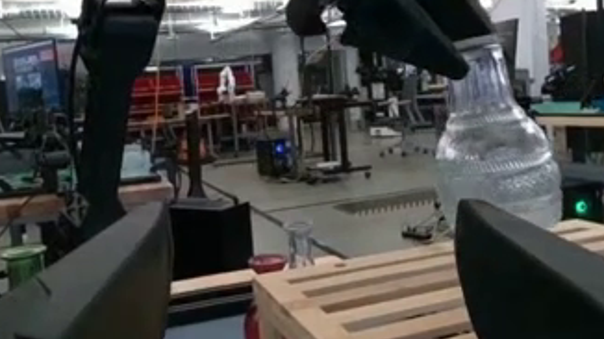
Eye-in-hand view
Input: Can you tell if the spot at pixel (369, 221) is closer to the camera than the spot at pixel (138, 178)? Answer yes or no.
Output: No.
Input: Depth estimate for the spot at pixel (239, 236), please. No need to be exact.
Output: The camera is separated from the spot at pixel (239, 236) by 313 centimeters.
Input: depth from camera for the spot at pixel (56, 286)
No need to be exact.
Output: In this image, the depth of the spot at pixel (56, 286) is roughly 7 centimeters.
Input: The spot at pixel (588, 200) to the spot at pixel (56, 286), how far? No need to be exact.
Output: Measured point to point, the spot at pixel (588, 200) and the spot at pixel (56, 286) are 374 centimeters apart.
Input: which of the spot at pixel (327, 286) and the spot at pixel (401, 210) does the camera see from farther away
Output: Of the spot at pixel (327, 286) and the spot at pixel (401, 210), the more distant from the viewpoint is the spot at pixel (401, 210).
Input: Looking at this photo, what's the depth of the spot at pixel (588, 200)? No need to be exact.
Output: The distance from the camera to the spot at pixel (588, 200) is 345 centimeters.
